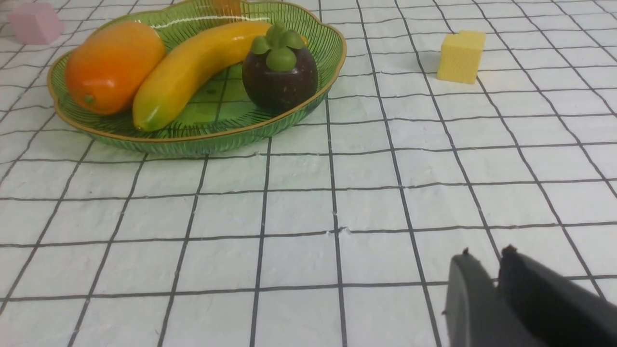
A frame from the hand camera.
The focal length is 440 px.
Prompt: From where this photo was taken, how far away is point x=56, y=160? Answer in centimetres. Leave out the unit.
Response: 34.8

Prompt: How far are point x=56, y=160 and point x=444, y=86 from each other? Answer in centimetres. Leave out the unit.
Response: 33.9

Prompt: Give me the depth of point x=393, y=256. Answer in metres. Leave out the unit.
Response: 0.267

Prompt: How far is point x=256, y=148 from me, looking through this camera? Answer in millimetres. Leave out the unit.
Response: 350

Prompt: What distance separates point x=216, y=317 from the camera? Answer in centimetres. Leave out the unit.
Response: 24.0

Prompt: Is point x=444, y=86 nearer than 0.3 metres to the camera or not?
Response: no

